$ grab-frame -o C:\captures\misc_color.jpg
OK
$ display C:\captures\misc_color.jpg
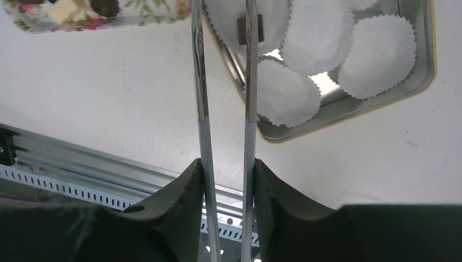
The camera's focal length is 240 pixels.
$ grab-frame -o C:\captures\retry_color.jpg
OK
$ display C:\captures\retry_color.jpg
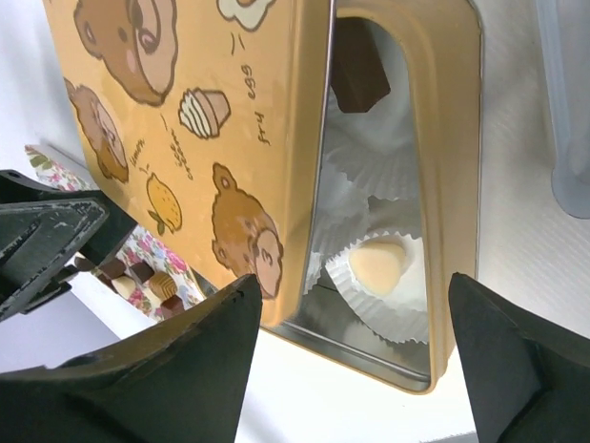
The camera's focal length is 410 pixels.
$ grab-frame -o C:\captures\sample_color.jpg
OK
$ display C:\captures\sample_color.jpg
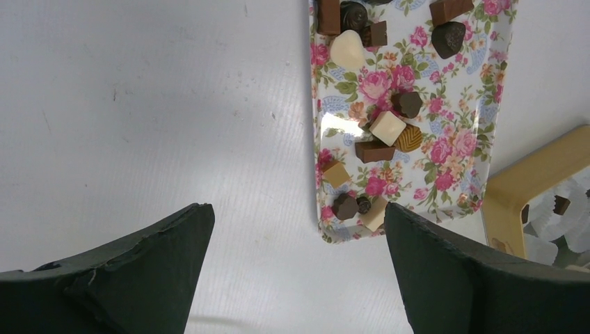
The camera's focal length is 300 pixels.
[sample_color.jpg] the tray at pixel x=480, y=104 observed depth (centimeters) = 33.6
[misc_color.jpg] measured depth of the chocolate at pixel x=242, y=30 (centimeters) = 25.0
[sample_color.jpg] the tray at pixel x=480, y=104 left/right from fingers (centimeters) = 20.4 right
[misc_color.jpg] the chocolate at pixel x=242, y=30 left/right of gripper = right
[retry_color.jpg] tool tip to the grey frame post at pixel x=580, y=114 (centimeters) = 10.3
